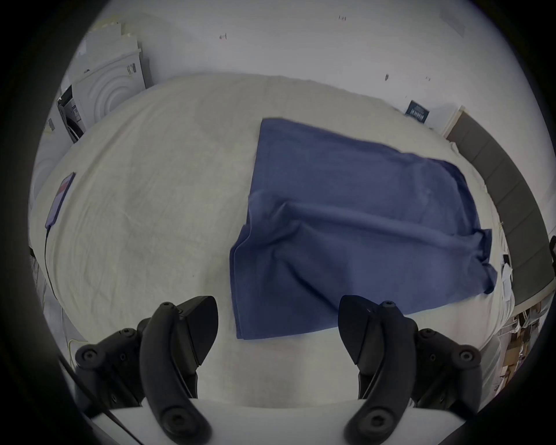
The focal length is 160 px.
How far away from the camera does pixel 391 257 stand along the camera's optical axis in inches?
6.85

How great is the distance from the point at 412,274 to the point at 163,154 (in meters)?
0.422

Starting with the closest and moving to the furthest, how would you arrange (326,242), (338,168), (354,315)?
1. (354,315)
2. (326,242)
3. (338,168)

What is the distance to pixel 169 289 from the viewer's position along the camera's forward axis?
129 millimetres

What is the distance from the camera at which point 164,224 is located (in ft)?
0.532

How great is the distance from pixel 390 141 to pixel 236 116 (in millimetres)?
391

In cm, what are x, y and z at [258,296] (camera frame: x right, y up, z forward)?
(-1.8, -6.6, 13.8)

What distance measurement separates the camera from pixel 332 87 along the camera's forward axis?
624 mm

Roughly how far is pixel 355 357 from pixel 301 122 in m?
0.374

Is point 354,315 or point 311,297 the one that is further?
point 311,297

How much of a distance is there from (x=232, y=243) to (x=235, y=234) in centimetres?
1.0

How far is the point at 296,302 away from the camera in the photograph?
138mm

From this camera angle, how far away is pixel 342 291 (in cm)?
14.7

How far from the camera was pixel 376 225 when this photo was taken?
0.634 ft

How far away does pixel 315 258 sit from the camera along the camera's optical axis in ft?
0.533

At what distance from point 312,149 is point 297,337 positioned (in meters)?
0.266

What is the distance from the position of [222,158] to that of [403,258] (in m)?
0.291

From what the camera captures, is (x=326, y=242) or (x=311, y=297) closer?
(x=311, y=297)

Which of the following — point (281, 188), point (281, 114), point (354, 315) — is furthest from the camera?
point (281, 114)

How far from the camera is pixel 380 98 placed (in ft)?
2.273

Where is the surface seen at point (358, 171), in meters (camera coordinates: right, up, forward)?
(0.132, 0.086, 0.244)

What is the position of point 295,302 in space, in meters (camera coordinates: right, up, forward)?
(0.015, -0.073, 0.138)

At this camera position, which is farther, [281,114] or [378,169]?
[281,114]
